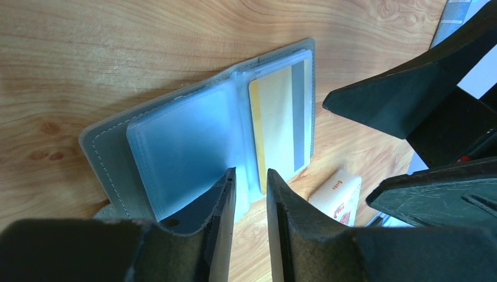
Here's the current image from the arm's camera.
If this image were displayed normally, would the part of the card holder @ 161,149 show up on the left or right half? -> left
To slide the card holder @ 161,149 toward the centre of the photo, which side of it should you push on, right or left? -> left
